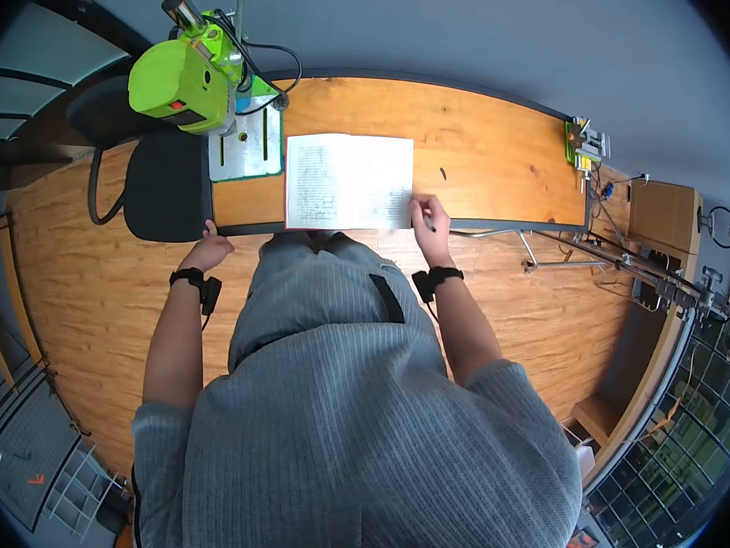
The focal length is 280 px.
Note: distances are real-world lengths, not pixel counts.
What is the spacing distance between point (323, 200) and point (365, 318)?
1.062 feet

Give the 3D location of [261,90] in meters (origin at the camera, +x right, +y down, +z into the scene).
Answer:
(-0.229, -0.413, 0.501)

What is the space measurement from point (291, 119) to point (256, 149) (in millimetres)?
111

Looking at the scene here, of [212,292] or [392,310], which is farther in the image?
[212,292]

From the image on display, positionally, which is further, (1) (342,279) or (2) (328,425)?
(1) (342,279)

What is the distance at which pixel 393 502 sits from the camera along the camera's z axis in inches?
6.22

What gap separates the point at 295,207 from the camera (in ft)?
1.989

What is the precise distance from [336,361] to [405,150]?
19.57 inches

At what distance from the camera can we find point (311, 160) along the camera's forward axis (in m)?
0.568

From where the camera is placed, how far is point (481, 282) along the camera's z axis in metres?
1.705

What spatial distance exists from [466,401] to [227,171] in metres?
0.614

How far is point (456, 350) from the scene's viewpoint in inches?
18.69

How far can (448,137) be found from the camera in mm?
623

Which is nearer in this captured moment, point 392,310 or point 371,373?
point 371,373

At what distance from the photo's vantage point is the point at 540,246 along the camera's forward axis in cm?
171.4

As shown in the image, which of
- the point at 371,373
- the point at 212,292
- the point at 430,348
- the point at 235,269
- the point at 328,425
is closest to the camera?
the point at 328,425

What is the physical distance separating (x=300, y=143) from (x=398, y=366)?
50.5cm

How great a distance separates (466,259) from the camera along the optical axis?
5.282ft

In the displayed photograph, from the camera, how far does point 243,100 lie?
1.607 feet

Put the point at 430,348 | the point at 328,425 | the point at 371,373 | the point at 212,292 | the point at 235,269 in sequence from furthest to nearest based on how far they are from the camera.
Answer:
1. the point at 235,269
2. the point at 212,292
3. the point at 430,348
4. the point at 371,373
5. the point at 328,425

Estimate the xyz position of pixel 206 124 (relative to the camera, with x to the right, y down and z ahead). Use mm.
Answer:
(-210, -199, 290)

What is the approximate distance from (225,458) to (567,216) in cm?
104.7

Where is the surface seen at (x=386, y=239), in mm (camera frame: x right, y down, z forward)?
(123, -196, 1586)
